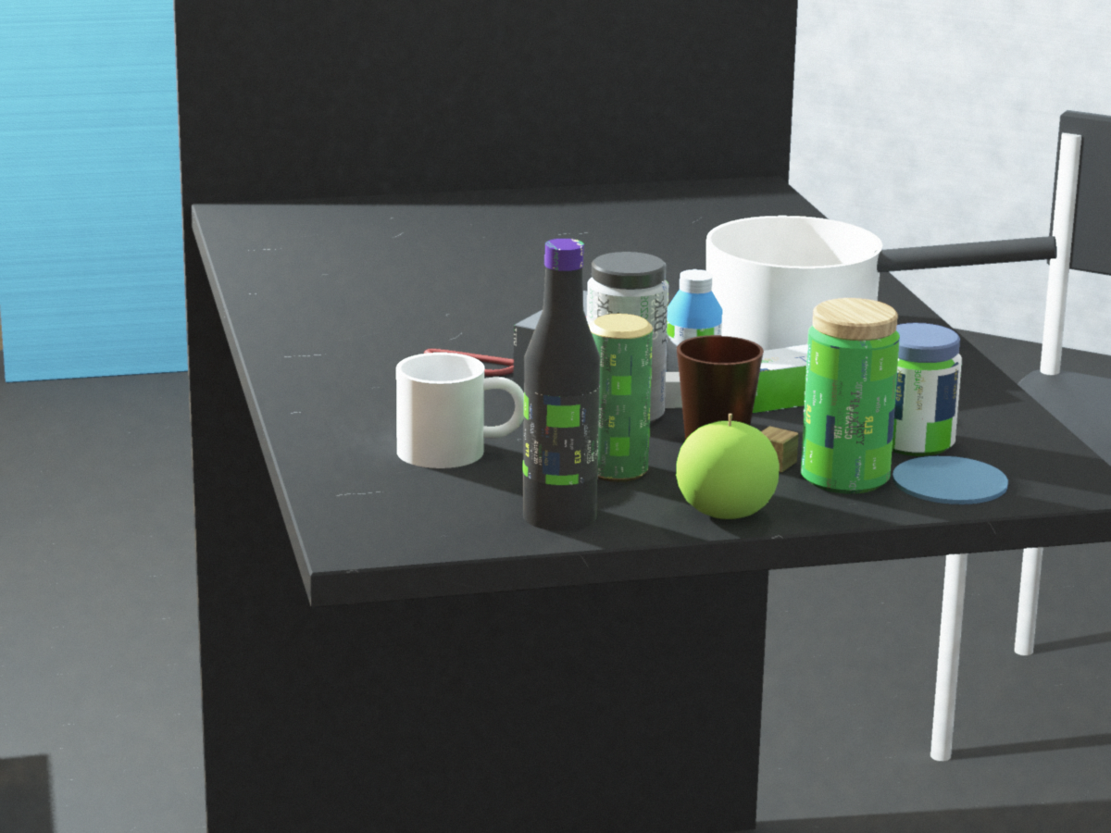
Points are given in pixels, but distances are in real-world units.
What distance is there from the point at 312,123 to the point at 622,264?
30.24 inches

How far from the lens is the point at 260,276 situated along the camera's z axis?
101.95 inches

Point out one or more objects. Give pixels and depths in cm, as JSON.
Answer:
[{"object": "pot", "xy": [794, 292], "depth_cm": 234.3}, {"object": "coaster", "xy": [950, 479], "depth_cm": 209.0}]

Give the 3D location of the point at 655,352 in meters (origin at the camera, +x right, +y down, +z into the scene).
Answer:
(0.088, -0.057, 2.181)

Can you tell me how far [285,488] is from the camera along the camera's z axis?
2061 millimetres

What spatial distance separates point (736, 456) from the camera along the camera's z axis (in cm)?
197.3

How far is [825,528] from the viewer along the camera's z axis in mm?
2002

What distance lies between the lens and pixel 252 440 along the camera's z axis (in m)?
2.954

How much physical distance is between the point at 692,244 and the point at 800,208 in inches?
7.79

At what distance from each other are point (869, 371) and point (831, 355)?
3.4 cm

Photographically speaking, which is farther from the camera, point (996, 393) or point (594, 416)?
point (996, 393)

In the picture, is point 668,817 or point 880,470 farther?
point 668,817

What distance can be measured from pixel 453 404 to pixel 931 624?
1971 millimetres

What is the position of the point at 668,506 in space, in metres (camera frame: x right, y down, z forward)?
(0.093, 0.074, 2.037)

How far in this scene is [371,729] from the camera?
3.130 metres

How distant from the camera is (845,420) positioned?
2.039m

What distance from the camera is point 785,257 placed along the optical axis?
8.210ft

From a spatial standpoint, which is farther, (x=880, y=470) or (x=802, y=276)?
(x=802, y=276)
